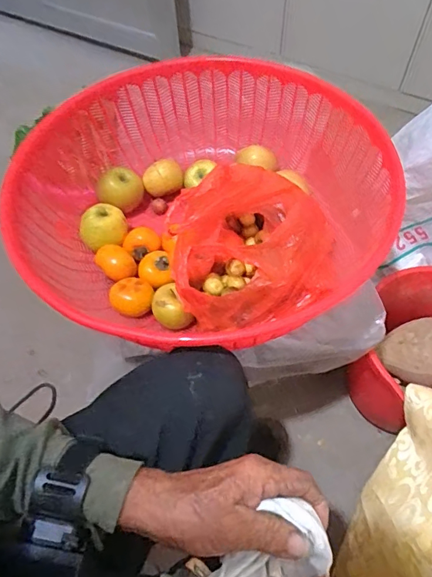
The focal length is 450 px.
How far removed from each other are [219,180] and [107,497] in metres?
0.396

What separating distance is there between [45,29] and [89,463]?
195.9 centimetres

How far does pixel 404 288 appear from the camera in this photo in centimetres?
81.3

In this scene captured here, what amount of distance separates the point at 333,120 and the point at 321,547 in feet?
2.168

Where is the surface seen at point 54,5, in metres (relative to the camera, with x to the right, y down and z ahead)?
(-0.587, -1.039, 1.706)

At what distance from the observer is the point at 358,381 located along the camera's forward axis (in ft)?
2.873

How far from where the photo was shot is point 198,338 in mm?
489

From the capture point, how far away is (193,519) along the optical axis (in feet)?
1.042

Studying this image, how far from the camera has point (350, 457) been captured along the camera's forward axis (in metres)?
0.866

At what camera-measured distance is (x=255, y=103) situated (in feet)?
2.712

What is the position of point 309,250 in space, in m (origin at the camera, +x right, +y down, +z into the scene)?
(0.135, -0.054, 0.635)

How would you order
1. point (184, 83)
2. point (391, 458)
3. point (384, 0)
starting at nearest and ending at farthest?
point (391, 458) < point (184, 83) < point (384, 0)

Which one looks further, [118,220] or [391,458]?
[118,220]

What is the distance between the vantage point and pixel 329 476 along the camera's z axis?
33.47 inches

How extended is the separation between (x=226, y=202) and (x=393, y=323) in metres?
0.511

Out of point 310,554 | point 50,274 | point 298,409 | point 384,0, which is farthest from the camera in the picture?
point 384,0

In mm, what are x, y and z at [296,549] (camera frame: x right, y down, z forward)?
(58, 187, 320)

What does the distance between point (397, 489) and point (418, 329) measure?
0.416m

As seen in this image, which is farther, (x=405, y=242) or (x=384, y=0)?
(x=384, y=0)

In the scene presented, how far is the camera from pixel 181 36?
5.637 feet

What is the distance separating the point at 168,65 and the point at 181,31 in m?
1.037

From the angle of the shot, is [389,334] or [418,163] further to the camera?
[389,334]

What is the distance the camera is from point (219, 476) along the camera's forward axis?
332mm
